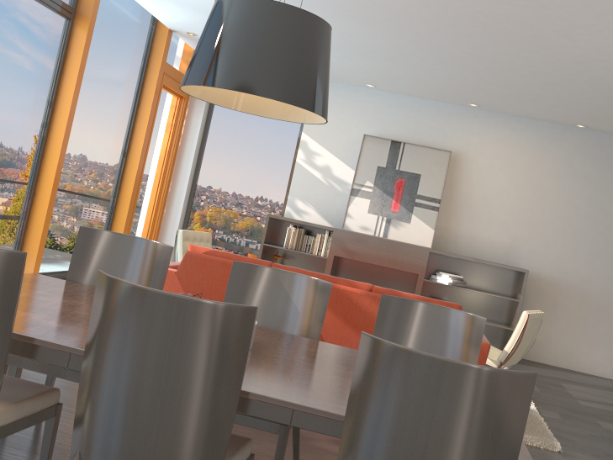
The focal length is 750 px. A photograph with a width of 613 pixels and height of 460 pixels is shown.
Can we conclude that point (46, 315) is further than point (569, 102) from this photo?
No

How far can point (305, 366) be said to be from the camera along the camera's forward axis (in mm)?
2698

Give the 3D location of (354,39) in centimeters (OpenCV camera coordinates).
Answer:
(50, -199, 772)

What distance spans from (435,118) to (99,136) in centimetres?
444

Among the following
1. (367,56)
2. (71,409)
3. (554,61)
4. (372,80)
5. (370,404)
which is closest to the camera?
(370,404)

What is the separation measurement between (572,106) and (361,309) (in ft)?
15.3

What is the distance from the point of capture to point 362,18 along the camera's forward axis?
6868mm

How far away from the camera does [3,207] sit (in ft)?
22.6

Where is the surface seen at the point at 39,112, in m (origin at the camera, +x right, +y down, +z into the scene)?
(-2.53, -1.12, 7.13)

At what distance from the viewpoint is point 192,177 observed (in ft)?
34.8

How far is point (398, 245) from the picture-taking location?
372 inches

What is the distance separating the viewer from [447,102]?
997 centimetres

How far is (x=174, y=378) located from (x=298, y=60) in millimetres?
1182

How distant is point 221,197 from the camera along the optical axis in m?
10.6

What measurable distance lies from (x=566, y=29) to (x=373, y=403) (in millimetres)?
4823

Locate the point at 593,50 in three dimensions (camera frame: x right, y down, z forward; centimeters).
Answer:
(246, -154, 626)

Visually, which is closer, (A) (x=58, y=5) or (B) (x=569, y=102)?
(A) (x=58, y=5)

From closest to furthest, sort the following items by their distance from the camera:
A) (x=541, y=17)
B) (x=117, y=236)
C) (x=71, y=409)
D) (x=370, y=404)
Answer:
(x=370, y=404) → (x=117, y=236) → (x=71, y=409) → (x=541, y=17)

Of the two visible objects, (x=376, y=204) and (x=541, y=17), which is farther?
(x=376, y=204)

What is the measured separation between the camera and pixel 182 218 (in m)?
10.6

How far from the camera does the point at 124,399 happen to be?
6.69 ft

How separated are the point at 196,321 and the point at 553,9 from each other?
4.53 metres

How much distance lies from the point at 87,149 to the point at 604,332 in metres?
6.84
